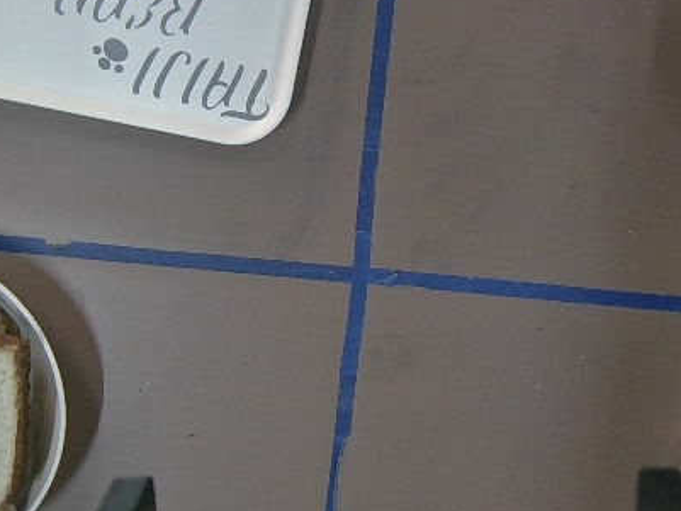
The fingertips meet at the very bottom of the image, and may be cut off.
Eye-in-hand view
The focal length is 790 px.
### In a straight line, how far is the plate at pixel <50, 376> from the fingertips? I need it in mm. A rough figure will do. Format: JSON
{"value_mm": 369}

